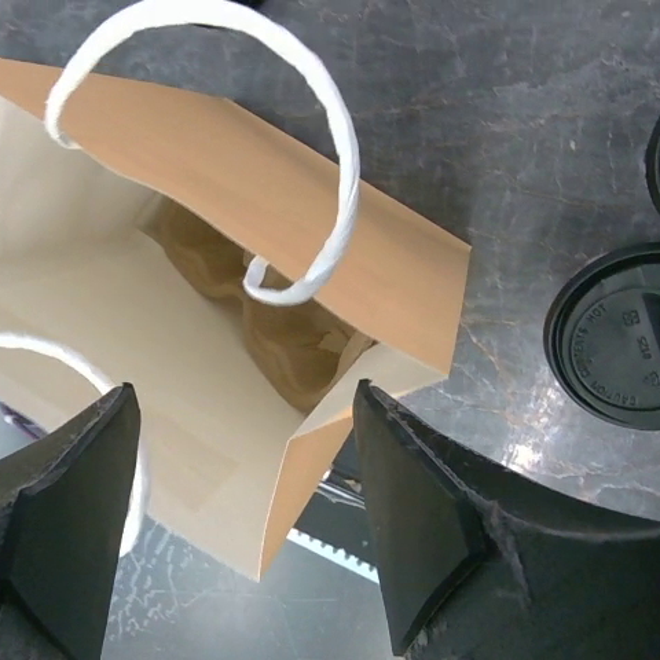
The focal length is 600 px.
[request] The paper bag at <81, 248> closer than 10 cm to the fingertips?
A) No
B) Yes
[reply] A)
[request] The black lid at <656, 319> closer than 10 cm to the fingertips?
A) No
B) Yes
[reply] A)
